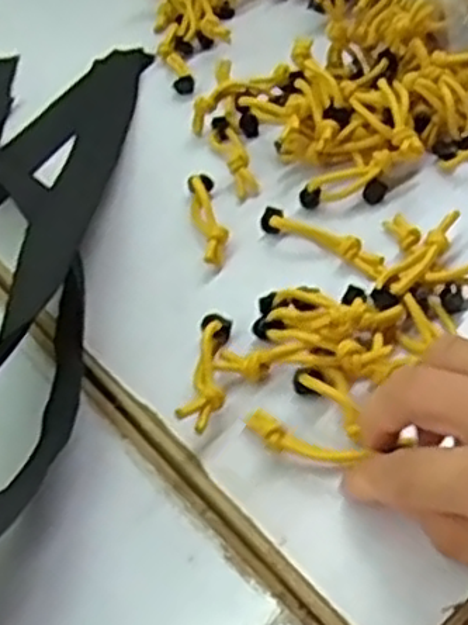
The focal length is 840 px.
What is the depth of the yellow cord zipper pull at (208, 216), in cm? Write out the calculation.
Edges: (194, 174), (221, 266)
True size ≈ 4.6 cm
Apparent size = sqrt((221 - 194)^2 + (266 - 174)^2) = 96 px
Depth = focal length * true size / apparent size = 840 * 4.6 / 96 = 40.2 cm
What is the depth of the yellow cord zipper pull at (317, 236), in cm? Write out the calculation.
Edges: (263, 213), (385, 269)
True size ≈ 6.2 cm
Apparent size = sqrt((385 - 263)^2 + (269 - 213)^2) = 134 px
Depth = focal length * true size / apparent size = 840 * 6.2 / 134 = 38.9 cm
